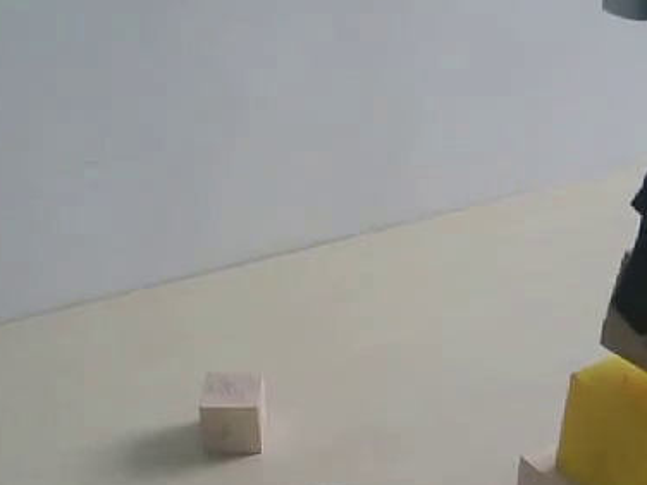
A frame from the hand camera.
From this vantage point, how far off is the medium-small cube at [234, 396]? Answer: 0.560 m
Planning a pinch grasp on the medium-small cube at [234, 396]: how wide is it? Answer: 0.043 m
